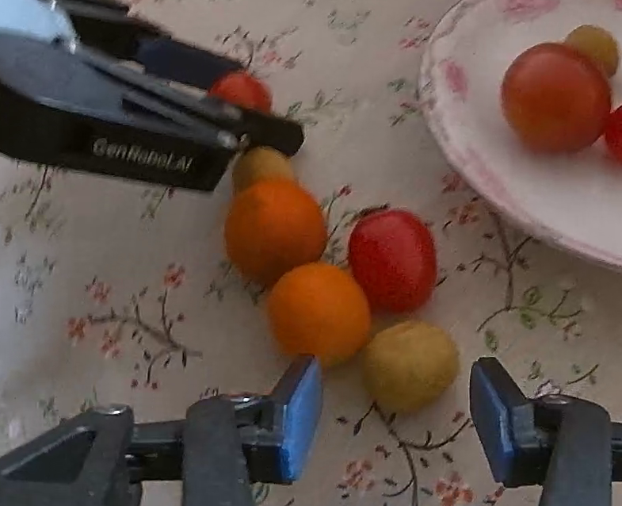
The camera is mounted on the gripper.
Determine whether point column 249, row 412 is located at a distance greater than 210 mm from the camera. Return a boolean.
False
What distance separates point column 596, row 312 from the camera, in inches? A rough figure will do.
7
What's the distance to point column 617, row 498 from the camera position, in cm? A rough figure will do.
15
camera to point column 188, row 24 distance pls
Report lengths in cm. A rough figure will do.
33
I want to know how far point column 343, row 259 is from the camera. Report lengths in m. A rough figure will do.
0.22
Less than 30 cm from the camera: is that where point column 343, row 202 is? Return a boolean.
True
